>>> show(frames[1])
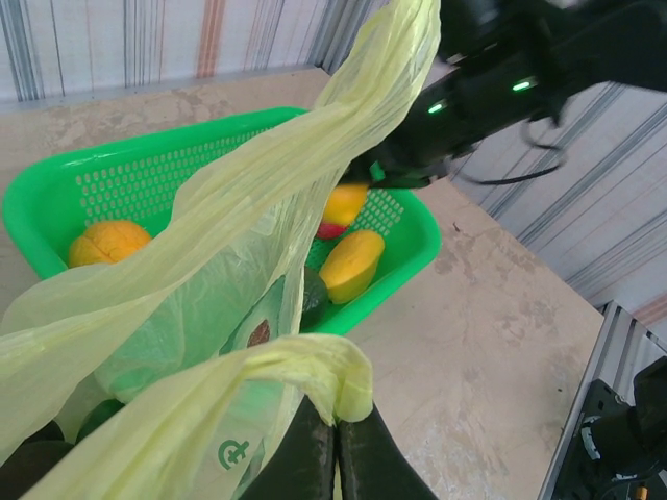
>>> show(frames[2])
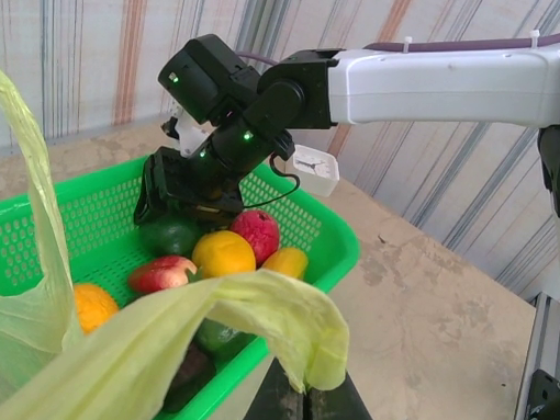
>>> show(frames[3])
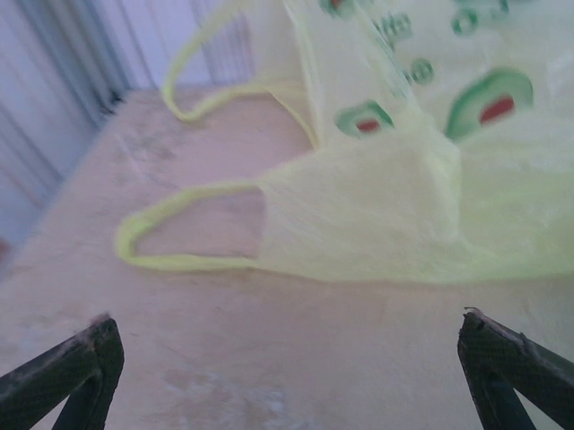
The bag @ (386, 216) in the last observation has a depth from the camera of 20.1 cm.
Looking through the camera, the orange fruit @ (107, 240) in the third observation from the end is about 33.6 cm away.
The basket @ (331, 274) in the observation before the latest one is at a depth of 45.4 cm.
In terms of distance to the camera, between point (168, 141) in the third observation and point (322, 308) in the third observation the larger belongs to point (168, 141) in the third observation.
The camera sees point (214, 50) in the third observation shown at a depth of 44.4 cm.
